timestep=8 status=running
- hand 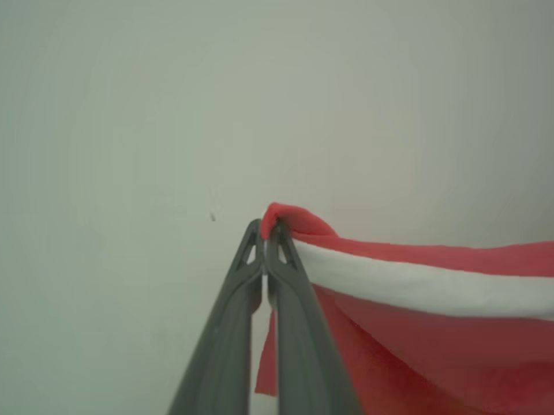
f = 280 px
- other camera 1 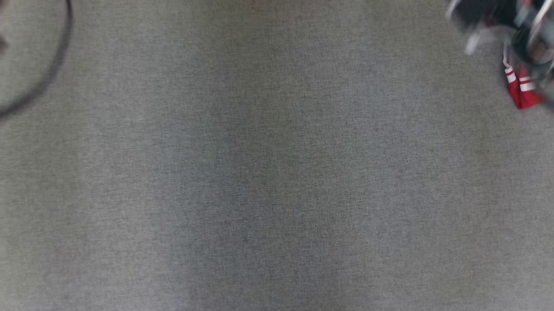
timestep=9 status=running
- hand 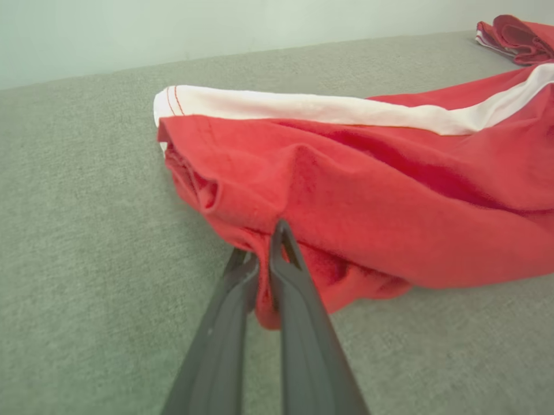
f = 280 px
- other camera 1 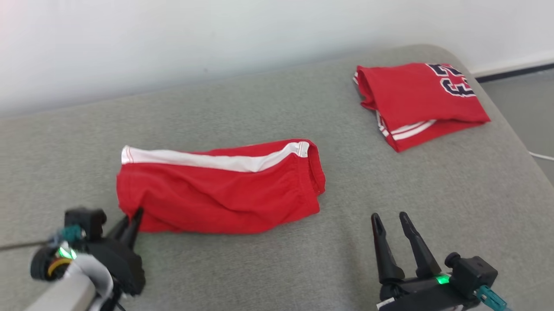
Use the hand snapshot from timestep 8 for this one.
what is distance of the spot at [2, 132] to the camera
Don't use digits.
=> ten inches
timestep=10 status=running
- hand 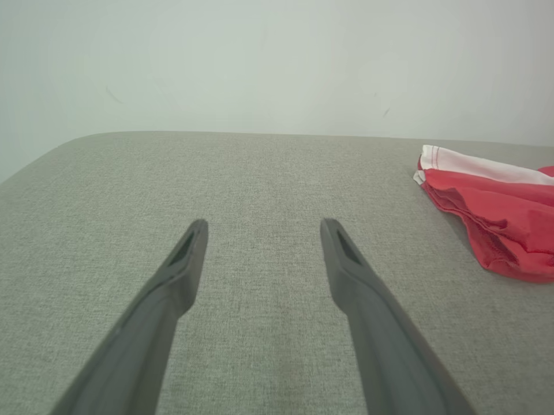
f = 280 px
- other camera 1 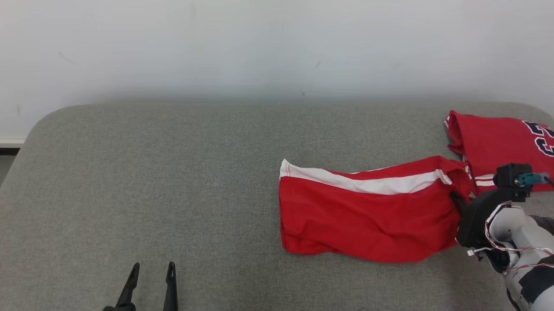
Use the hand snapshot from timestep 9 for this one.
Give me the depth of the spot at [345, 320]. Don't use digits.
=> five inches
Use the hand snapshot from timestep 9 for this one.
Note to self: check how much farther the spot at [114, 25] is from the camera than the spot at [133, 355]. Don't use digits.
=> ten inches
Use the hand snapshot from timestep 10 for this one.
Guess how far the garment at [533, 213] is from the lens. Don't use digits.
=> nine inches
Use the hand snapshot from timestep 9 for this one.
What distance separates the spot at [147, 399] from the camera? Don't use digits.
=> four inches
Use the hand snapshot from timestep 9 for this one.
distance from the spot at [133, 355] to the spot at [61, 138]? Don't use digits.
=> six inches
